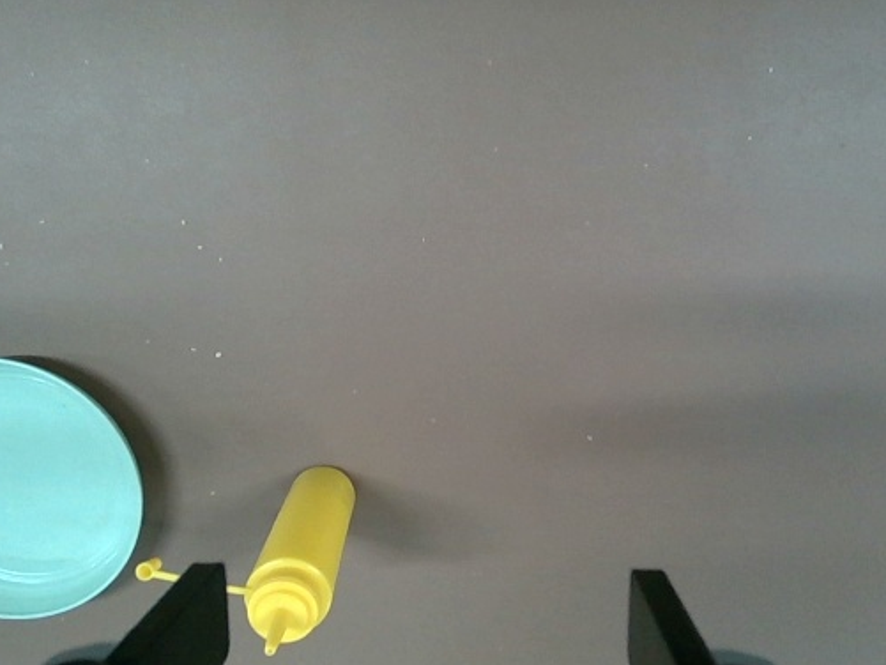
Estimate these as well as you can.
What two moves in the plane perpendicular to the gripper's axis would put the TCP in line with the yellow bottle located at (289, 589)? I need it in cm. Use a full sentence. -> Aligning the claw with the yellow bottle located at (289, 589) in the gripper's frame takes 9.0cm to the left and 10.1cm down.
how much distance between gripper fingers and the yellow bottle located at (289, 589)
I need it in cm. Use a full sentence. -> The gap from the gripper tips to the yellow bottle located at (289, 589) is around 23.4cm.
